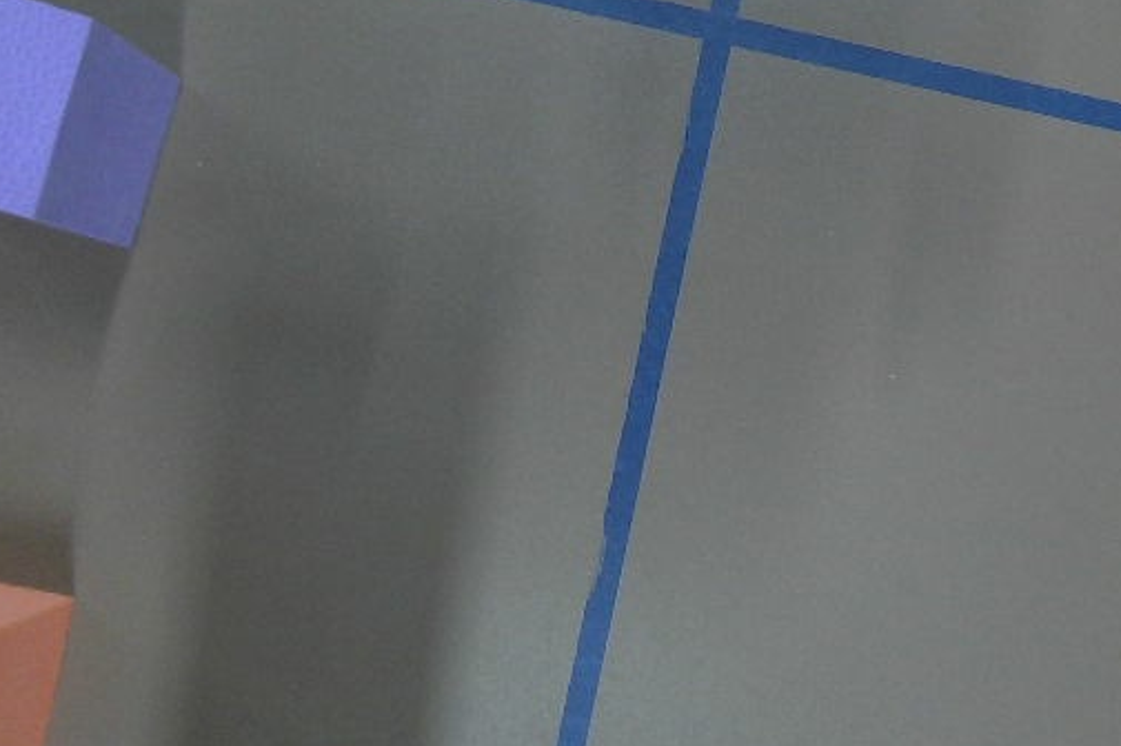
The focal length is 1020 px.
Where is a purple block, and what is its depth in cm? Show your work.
Position in the image: (69, 107)
Endpoints: (19, 216), (78, 14)
Size in the image = sqrt((78 - 19)**2 + (216 - 14)**2) = 210 px
True size ~ 6.0 cm
Distance from the camera = focal length * true size / size in the image = 1020 * 6.0 / 210 = 29.1 cm
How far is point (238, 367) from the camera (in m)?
0.354
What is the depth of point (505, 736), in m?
0.361
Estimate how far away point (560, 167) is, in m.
0.360
